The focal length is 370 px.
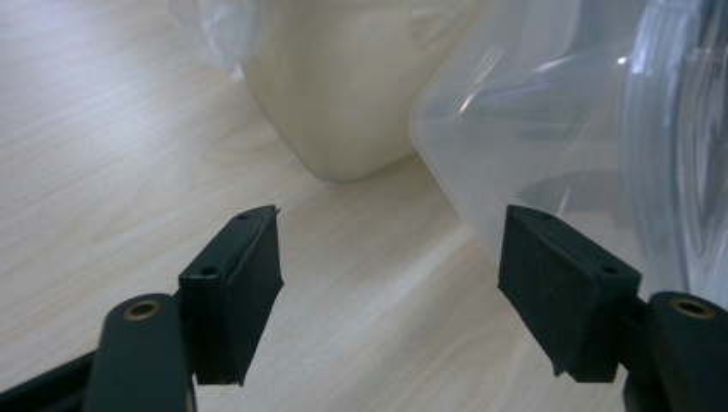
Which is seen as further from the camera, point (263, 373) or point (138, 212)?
point (138, 212)

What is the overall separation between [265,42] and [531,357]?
184 millimetres

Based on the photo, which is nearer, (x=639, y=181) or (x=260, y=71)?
(x=260, y=71)

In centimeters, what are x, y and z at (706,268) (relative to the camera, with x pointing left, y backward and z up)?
(-18.4, -19.9, -3.4)

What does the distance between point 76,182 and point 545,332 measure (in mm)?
265

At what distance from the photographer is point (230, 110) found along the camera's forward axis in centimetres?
26.5

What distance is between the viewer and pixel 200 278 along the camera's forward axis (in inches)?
2.67

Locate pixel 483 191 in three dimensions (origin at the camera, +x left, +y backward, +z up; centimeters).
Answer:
(-7.4, -23.1, 0.9)

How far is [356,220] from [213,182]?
0.092 m

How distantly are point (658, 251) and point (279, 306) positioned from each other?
209mm

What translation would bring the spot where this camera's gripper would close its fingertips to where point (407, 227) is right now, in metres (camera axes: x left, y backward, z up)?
(-0.015, -0.100, -0.005)

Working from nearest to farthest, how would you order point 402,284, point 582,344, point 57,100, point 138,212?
point 582,344
point 402,284
point 138,212
point 57,100

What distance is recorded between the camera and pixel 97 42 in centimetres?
31.0

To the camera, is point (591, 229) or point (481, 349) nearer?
point (481, 349)

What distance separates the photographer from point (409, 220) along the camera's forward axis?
8.53 inches

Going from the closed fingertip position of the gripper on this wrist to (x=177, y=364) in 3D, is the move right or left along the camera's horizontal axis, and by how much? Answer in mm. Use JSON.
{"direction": "left", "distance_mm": 36}

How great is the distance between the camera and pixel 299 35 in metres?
0.145

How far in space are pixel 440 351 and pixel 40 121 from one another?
301 millimetres

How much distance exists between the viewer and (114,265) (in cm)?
19.7

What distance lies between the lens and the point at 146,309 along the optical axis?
0.068 m

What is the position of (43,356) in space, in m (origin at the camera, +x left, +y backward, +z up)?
(0.149, -0.172, -0.070)

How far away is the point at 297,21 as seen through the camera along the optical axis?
139mm

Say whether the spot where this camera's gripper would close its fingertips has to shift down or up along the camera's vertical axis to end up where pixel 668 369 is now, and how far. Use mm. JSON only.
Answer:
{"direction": "down", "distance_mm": 16}

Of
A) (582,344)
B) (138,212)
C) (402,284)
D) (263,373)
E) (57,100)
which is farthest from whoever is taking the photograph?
(57,100)

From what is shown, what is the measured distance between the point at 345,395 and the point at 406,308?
0.162ft

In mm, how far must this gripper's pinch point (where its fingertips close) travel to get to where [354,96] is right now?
90

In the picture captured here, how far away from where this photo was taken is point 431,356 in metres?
0.175
